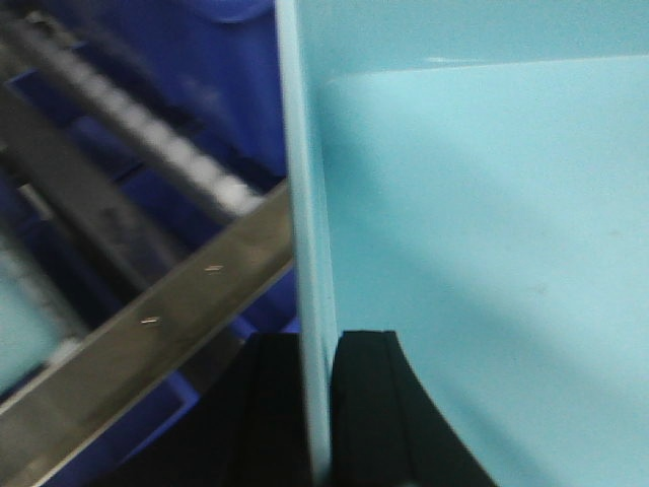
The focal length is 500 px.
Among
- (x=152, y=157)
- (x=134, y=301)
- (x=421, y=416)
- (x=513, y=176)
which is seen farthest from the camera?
(x=152, y=157)

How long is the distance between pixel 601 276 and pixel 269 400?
0.14m

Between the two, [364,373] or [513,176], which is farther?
[513,176]

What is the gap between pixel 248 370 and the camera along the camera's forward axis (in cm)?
8.9

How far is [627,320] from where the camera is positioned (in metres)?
0.17

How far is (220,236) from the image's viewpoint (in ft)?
1.20

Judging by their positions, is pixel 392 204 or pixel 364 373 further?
pixel 392 204

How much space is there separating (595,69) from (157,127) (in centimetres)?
40.4

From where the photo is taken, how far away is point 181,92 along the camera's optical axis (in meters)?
0.47

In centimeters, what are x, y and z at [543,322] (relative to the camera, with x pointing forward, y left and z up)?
(16.6, -7.6, -3.3)

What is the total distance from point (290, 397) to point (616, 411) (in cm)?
12.1

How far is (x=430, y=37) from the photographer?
0.18 metres

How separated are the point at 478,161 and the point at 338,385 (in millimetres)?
130

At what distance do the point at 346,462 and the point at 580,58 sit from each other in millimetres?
196

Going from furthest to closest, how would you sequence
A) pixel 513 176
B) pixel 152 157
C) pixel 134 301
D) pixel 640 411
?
pixel 152 157, pixel 134 301, pixel 513 176, pixel 640 411

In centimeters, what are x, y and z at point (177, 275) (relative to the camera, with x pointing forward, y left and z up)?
(34.6, 9.3, -3.7)

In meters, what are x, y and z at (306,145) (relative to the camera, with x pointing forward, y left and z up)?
(0.103, 0.001, 0.016)

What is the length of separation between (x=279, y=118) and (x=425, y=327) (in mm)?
251

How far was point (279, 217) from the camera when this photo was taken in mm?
395

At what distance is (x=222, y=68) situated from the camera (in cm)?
37.1

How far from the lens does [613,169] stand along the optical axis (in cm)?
18.8

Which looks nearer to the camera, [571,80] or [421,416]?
[421,416]

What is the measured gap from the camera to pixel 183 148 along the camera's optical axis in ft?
1.58
